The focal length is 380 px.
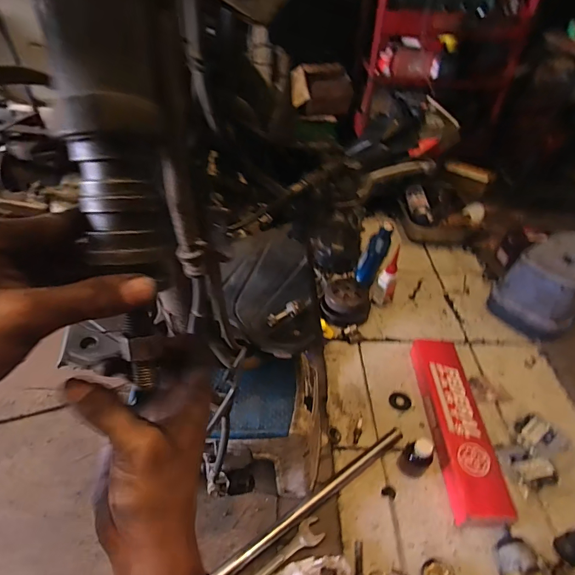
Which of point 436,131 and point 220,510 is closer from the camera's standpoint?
point 220,510

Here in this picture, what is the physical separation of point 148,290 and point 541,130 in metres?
1.747

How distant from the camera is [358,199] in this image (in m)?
0.537

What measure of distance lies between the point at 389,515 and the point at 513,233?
95.9 centimetres

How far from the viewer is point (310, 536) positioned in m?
0.622

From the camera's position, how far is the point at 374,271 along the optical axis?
1111mm

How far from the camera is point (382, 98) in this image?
161.5 cm

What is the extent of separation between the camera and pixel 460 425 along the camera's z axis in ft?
2.547

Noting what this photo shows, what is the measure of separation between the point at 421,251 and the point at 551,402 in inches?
23.21

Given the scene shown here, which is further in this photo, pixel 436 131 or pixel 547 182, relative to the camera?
pixel 547 182

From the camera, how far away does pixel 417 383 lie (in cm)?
89.7

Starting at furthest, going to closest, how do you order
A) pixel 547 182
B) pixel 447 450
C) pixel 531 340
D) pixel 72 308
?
1. pixel 547 182
2. pixel 531 340
3. pixel 447 450
4. pixel 72 308

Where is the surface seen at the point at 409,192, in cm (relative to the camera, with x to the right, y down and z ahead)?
(43.8, -32.8, 141.9)

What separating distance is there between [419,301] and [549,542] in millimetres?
640

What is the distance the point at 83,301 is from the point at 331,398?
0.747 meters

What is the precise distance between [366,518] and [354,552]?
0.210 feet

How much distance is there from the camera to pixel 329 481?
704 millimetres

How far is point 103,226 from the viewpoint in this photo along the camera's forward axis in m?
0.217

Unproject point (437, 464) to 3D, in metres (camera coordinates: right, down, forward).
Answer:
(0.302, 0.359, 0.746)

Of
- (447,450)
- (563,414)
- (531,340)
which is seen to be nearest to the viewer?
(447,450)

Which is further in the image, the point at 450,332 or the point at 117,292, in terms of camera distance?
the point at 450,332

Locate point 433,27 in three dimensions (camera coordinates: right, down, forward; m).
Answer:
(0.499, -0.875, 1.405)

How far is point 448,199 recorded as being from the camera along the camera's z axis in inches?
59.01
